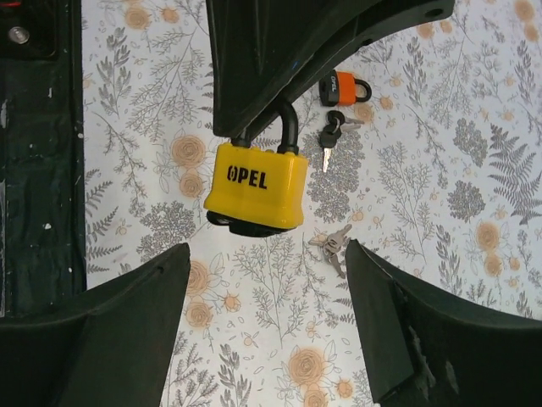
Operator: Hey, is the key at pixel [330, 135] within 50 cm of your fingertips right now?
Robot: yep
Operator: Moving forward 73 cm along where it's aimed, does the hand stay short of the padlock at pixel [337, 85]?
Robot: nope
Operator: Which direction, left or right, aligns the end effector with the padlock at pixel [337, 85]?
Robot: right
